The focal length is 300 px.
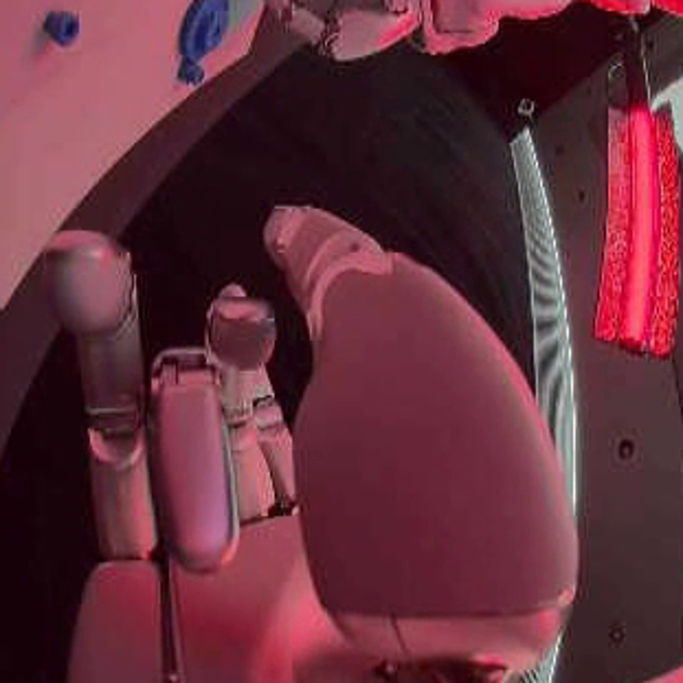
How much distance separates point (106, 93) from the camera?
0.14 metres

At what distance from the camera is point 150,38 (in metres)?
0.15

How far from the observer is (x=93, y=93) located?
0.421ft

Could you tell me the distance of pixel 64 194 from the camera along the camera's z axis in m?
0.15

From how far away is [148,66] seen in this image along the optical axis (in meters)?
0.17

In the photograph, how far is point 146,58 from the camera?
0.16 m

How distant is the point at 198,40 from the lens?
198 mm

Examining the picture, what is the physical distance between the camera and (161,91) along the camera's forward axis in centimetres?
21.0

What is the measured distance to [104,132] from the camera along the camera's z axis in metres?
0.16
